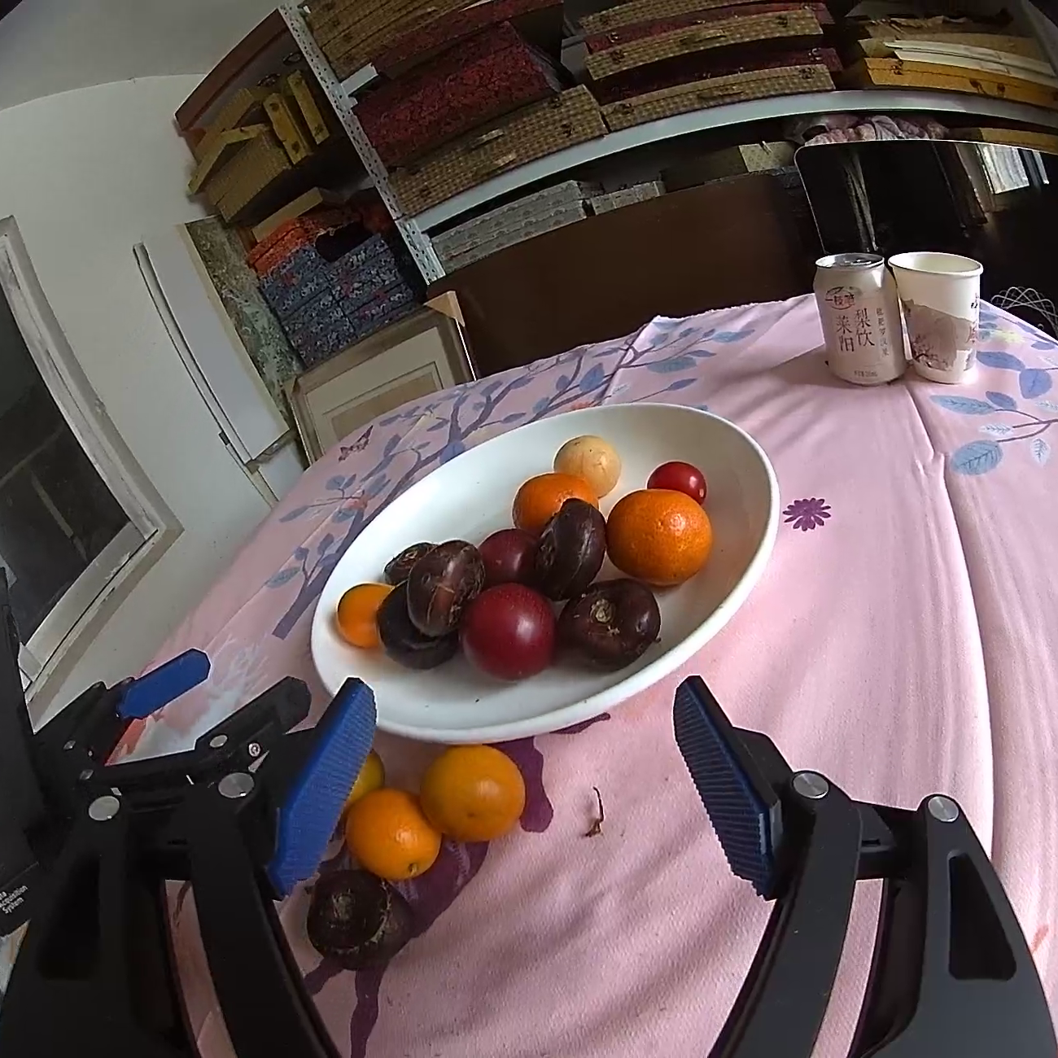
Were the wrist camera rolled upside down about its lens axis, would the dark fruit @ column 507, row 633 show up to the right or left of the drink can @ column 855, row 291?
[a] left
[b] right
[b]
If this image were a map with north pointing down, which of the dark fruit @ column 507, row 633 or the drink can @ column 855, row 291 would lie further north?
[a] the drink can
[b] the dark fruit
[b]
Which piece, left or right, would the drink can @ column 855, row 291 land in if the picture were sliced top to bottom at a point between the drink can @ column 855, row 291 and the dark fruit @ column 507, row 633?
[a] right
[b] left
[a]
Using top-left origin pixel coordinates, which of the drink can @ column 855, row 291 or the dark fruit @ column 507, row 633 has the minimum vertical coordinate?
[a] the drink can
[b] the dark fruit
[a]
